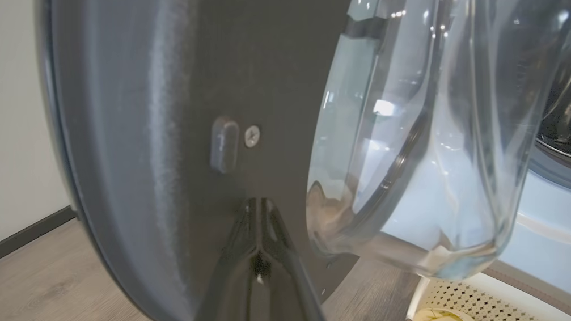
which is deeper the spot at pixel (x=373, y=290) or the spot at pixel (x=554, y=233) the spot at pixel (x=373, y=290)
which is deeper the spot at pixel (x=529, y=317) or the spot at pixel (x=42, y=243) the spot at pixel (x=42, y=243)
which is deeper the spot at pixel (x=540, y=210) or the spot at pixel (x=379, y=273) the spot at pixel (x=379, y=273)
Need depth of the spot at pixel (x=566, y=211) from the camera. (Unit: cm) 41.8 cm
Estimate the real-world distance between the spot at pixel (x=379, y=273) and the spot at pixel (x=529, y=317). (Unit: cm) 26.3 cm
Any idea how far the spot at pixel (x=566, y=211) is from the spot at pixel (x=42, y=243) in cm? 114.1 cm
